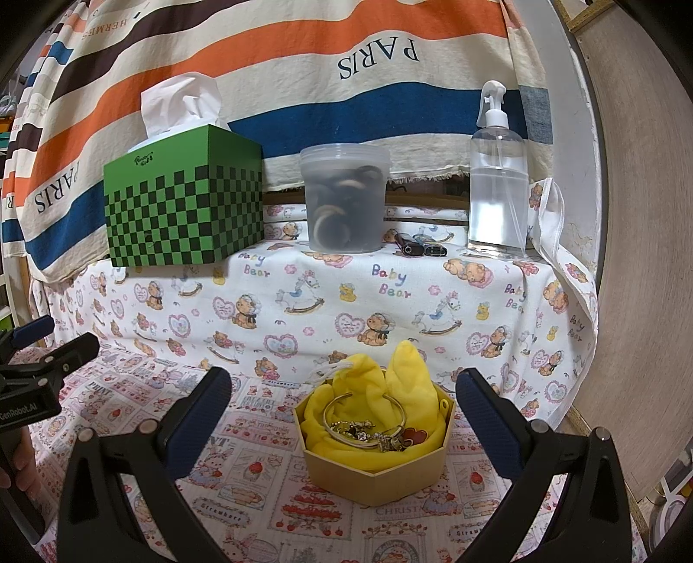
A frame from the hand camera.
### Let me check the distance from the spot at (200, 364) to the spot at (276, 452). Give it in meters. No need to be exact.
About 0.18 meters

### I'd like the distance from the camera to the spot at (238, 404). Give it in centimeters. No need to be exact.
About 24 centimeters

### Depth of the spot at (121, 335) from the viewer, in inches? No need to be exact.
About 12 inches

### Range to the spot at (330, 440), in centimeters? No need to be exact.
About 18 centimeters

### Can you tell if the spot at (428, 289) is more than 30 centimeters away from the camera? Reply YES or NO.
NO

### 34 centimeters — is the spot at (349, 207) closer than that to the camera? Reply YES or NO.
YES

